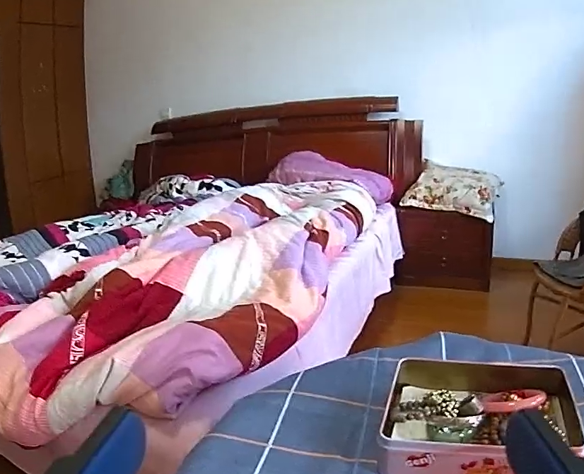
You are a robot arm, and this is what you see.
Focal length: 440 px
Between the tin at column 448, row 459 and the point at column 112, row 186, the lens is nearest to the tin at column 448, row 459.
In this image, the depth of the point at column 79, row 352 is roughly 80 centimeters.
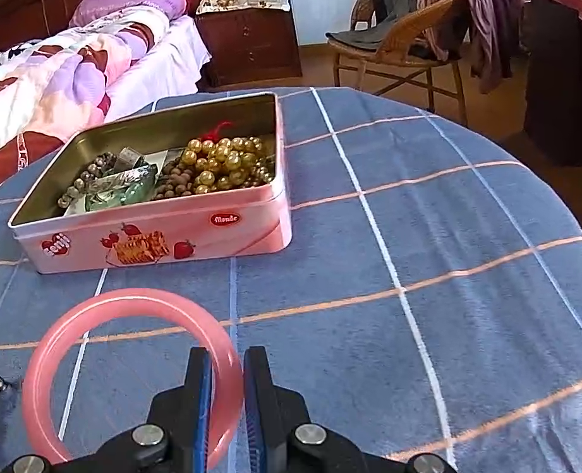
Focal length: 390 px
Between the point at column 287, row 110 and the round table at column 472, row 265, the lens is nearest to the round table at column 472, row 265.
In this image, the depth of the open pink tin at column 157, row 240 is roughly 23 centimeters.
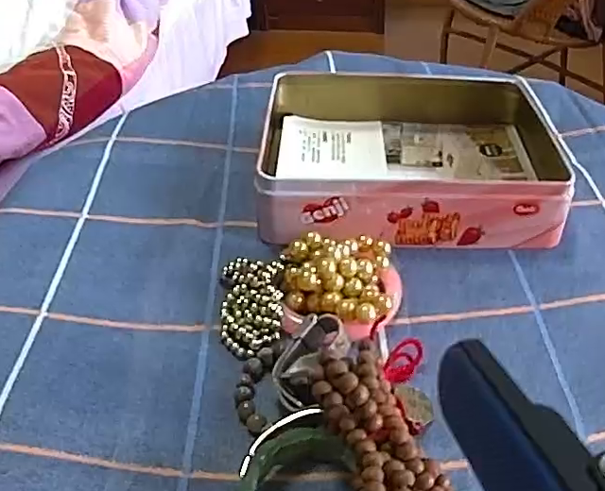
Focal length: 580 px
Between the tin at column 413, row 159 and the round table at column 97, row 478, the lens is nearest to the round table.
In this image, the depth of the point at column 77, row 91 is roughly 71 centimeters.
